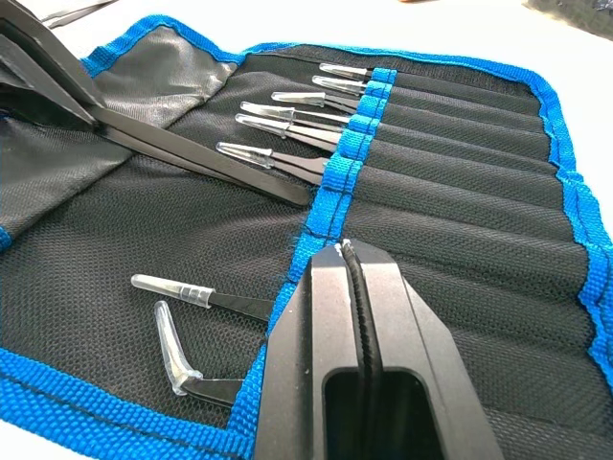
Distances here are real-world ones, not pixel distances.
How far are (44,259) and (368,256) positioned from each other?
10.4 cm

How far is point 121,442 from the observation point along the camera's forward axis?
3.23 inches

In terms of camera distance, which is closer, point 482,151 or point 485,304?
point 485,304

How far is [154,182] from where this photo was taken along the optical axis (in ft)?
0.461

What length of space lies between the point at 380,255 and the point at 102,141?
131 mm

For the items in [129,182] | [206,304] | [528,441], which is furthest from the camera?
[129,182]

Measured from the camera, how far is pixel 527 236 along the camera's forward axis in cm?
12.8

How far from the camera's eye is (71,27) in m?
0.249

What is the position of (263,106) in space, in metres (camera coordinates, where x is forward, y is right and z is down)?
(0.181, -0.020, -0.059)

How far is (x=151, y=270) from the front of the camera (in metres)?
0.118

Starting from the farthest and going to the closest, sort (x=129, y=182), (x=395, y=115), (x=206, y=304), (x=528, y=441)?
(x=395, y=115) > (x=129, y=182) > (x=206, y=304) > (x=528, y=441)

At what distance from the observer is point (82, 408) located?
0.086 m

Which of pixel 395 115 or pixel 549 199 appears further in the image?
pixel 395 115

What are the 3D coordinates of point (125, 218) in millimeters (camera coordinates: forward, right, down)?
(131, -63, -4)

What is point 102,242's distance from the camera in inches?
4.90

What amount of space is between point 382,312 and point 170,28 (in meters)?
0.226

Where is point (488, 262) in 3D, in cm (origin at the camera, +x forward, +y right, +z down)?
(11.7, 5.7, 1.0)

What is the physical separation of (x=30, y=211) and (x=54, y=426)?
76 millimetres

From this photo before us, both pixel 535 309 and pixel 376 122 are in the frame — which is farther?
pixel 376 122

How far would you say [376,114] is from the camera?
184mm

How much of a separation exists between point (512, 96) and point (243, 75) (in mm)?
149

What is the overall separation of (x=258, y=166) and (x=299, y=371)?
0.109 meters

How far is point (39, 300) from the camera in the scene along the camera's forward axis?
0.352ft
